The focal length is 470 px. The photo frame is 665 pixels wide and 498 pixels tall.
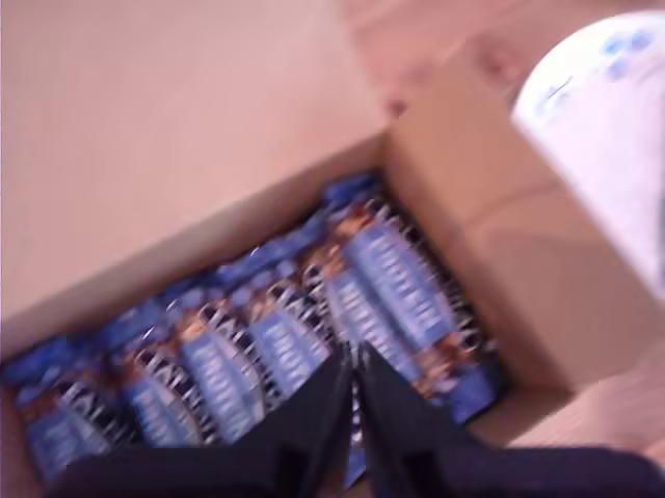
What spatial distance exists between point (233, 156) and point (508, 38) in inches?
9.19

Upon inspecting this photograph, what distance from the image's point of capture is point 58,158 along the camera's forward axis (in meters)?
0.187

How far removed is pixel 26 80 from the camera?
7.05 inches

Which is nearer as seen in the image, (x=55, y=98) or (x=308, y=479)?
(x=308, y=479)

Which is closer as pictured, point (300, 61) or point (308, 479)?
point (308, 479)

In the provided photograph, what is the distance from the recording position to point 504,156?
0.635ft

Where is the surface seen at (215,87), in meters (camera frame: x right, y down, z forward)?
(-0.051, -0.069, 0.196)

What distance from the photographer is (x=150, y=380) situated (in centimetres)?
25.6

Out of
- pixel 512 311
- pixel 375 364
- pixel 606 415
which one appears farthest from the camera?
pixel 606 415

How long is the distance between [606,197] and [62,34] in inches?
11.73

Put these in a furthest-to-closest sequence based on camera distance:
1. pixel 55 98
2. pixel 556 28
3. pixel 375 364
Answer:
pixel 556 28 > pixel 55 98 > pixel 375 364

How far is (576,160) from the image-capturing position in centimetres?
29.7

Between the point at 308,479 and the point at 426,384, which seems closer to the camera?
the point at 308,479

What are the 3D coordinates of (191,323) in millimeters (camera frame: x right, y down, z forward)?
(-83, 38, 263)

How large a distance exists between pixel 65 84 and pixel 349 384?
16.1 centimetres

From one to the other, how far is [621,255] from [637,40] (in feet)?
0.630

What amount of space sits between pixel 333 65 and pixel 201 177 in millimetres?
75

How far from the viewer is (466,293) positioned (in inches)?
9.65

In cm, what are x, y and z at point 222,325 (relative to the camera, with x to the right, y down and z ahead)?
(-6.5, 3.9, 26.2)

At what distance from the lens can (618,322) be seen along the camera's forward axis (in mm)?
190

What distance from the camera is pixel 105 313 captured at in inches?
10.01

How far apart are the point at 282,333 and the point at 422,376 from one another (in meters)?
0.079

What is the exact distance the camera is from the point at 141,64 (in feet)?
0.616
